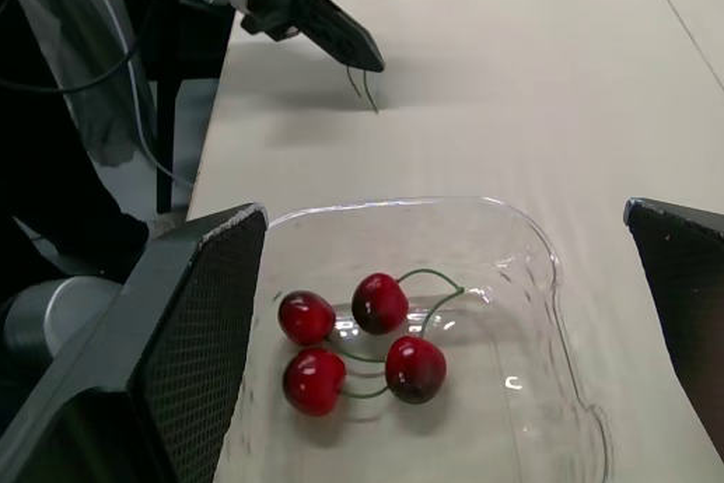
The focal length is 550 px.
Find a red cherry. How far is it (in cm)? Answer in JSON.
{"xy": [416, 363], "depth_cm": 26.0}
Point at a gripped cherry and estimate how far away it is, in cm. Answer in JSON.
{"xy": [378, 298], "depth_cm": 28.3}
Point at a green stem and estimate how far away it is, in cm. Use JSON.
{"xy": [460, 291], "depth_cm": 30.8}
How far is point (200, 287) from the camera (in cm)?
7.1
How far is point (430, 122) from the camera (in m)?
0.396
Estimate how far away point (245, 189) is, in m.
0.368
